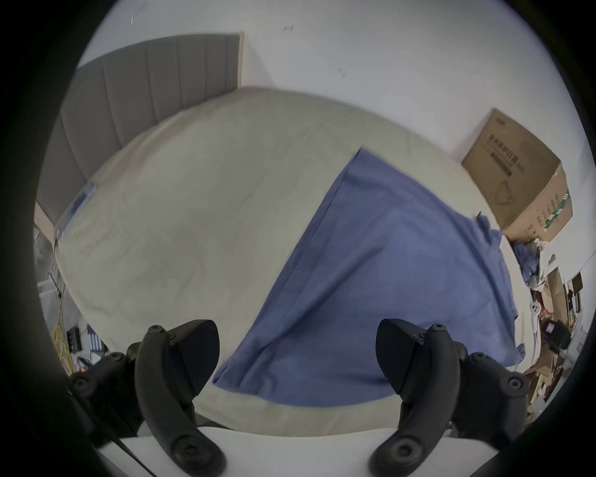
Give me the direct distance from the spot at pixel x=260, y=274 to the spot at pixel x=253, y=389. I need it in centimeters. 12.6
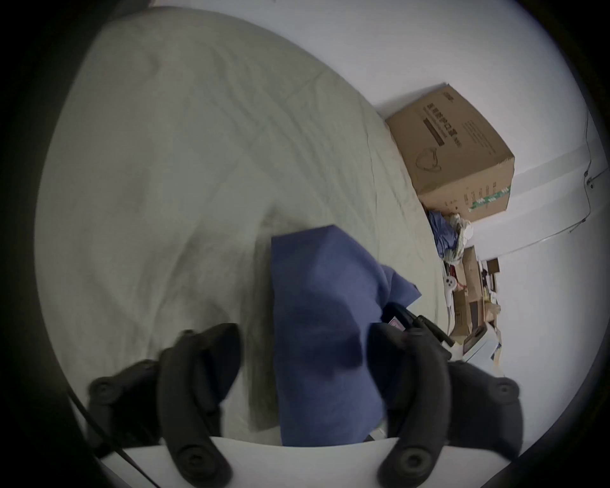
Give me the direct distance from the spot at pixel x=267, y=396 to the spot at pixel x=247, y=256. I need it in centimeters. 11.1
